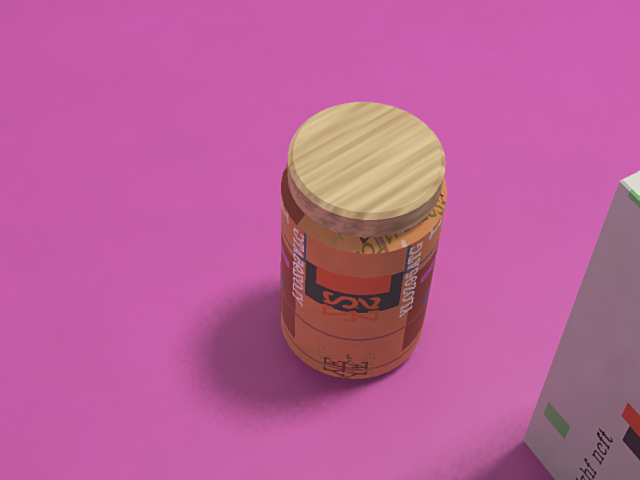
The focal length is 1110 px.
Which object, the spot at pixel 638,218 or the jar at 359,237, has more distance to the camera?
a. the jar at 359,237 b. the spot at pixel 638,218
a.
What's the depth of the spot at pixel 203,442 in this frame?
a. 50 centimeters b. 74 centimeters
a.
If you measured straight from the spot at pixel 113,279 to the jar at 359,237 with a ruler, what would you get?
a. 35 centimeters b. 158 centimeters c. 75 centimeters d. 17 centimeters
d.
Say the depth of the spot at pixel 555,309.
a. 117 centimeters b. 55 centimeters
b.
Please report the distance between the lens and the spot at pixel 387,360.
a. 51 centimeters b. 114 centimeters c. 76 centimeters
a.
Distance from camera: which is greater, the spot at pixel 113,279 or the spot at pixel 353,246?
a. the spot at pixel 113,279 b. the spot at pixel 353,246
a.
what is distance of the spot at pixel 397,303 to the camera
a. 32 centimeters b. 47 centimeters
b.
